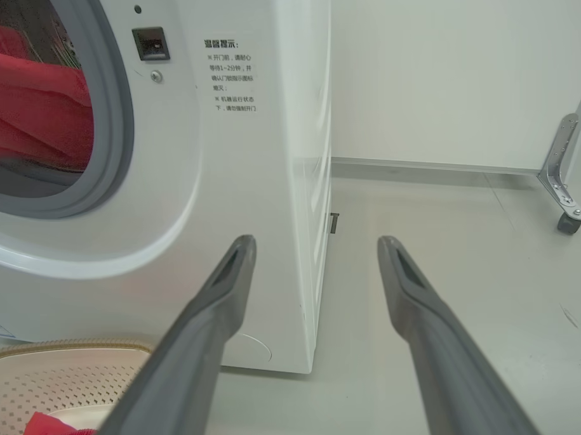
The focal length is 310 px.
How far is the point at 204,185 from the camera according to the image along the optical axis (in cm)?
25.5

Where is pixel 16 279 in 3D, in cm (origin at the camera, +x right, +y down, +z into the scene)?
(-34.2, 7.8, 39.4)

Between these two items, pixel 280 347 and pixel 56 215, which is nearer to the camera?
pixel 56 215

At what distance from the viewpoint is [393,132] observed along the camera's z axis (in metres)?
0.788

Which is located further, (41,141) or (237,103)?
(41,141)

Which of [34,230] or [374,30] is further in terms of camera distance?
[374,30]

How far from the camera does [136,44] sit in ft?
0.685

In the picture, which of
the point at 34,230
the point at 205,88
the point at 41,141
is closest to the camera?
the point at 205,88

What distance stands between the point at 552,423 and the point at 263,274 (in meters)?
0.454

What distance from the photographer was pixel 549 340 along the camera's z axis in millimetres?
493

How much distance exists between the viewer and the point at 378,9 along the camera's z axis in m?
0.621

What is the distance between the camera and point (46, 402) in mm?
426

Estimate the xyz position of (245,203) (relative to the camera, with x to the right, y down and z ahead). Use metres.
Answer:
(-0.037, -0.011, 0.261)

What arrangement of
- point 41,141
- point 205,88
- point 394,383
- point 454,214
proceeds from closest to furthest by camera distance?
point 205,88 → point 41,141 → point 394,383 → point 454,214

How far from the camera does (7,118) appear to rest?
0.930 feet

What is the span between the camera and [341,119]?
0.792 metres

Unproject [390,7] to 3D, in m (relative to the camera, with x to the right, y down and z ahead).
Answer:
(0.201, -0.424, 0.614)

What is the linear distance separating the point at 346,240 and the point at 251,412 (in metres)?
0.398

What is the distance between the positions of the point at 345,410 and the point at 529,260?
1.647ft

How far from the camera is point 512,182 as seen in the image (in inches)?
33.76

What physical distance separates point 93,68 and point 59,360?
37.0cm

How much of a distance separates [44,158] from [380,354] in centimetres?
52.0

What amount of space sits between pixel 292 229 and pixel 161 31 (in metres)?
0.171
